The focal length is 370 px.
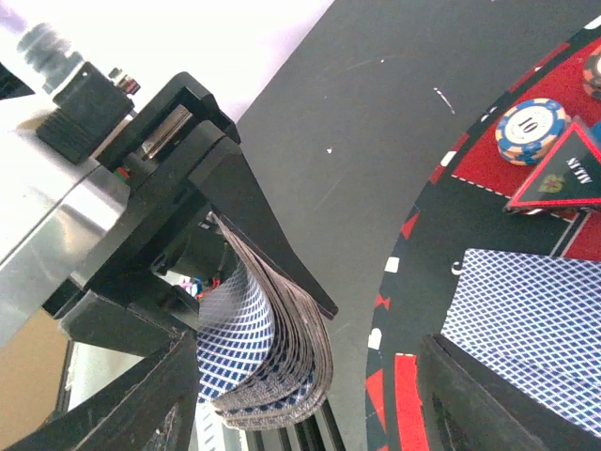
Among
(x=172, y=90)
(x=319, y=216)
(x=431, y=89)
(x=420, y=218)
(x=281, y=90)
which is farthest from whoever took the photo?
(x=281, y=90)

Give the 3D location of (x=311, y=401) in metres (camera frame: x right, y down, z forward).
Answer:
(0.004, 0.051, 0.106)

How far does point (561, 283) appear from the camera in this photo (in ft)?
0.661

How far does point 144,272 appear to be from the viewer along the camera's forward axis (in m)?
0.150

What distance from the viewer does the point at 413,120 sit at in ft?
1.092

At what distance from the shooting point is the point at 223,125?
14.5 cm

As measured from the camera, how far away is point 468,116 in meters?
0.292

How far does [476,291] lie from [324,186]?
0.640 ft

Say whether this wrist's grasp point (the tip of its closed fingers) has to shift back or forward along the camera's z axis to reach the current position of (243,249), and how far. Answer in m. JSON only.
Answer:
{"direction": "forward", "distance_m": 0.032}

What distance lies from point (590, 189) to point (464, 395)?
0.630 feet

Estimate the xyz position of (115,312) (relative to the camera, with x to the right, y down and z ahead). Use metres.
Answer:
(-0.059, 0.028, 0.120)

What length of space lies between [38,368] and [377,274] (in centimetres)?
86.0

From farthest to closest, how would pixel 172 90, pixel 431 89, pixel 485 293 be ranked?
pixel 431 89, pixel 485 293, pixel 172 90

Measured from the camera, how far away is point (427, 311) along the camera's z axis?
9.95 inches

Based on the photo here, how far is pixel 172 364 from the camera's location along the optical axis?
0.077 meters

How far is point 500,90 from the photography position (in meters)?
0.280

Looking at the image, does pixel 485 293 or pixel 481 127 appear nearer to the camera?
pixel 485 293

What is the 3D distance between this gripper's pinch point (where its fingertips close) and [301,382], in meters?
0.016

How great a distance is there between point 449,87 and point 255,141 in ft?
0.970

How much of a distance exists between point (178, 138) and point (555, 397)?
21.6cm

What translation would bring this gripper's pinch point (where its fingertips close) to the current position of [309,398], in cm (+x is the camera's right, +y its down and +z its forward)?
(0.1, 1.7, 1.1)

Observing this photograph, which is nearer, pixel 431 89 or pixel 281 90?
pixel 431 89

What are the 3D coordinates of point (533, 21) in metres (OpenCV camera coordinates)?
(0.184, -0.160, 0.282)

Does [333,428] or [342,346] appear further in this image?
[342,346]

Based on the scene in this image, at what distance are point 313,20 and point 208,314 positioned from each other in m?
0.561

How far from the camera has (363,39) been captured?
442 mm

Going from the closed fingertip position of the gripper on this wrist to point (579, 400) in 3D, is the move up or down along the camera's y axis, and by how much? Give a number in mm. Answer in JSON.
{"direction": "down", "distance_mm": 51}
